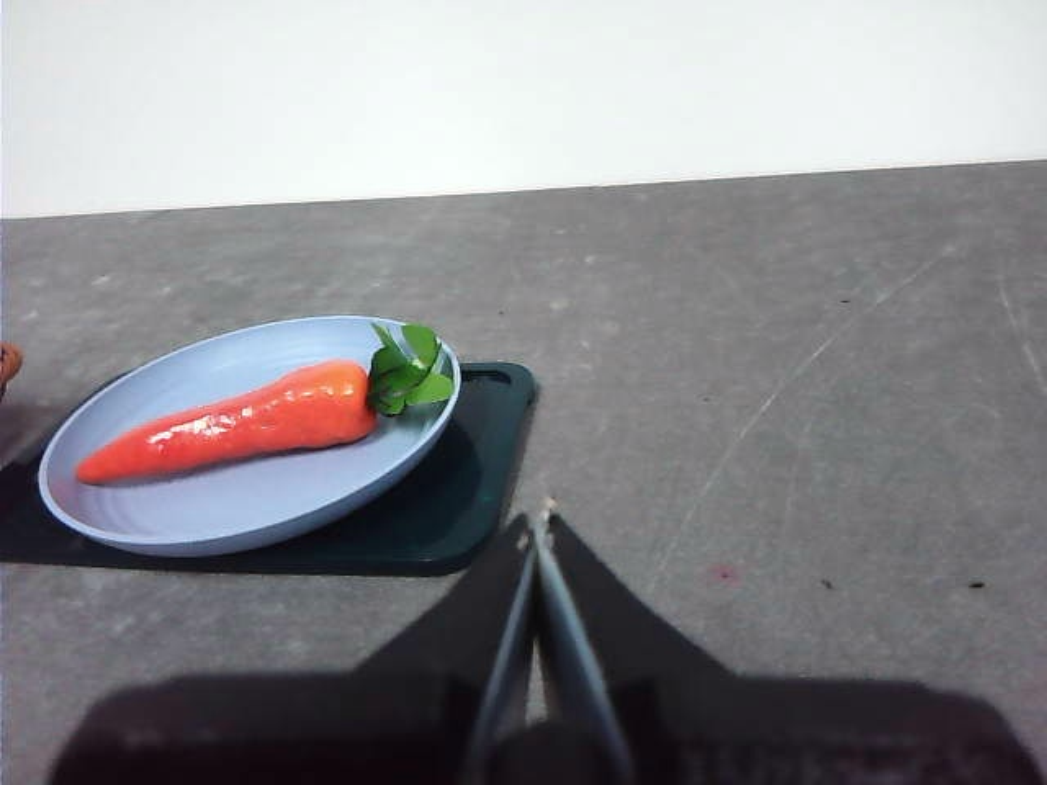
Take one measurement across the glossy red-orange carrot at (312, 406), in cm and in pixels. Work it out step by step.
Physical span: about 15.0 cm
Opposite edges: (136, 477), (434, 358)
Span in the image = sqrt((434 - 136)^2 + (477 - 358)^2) = 321 px
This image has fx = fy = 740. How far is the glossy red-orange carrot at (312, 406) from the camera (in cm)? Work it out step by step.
Depth = focal length * physical span / span in the image = 740 * 15.0 / 321 = 34.6 cm
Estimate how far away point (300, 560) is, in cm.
31.1
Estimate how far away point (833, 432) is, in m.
0.356
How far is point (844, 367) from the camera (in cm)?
40.6
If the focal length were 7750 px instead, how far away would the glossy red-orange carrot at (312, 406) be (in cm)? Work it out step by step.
Depth = focal length * physical span / span in the image = 7750 * 15.0 / 321 = 362.1 cm
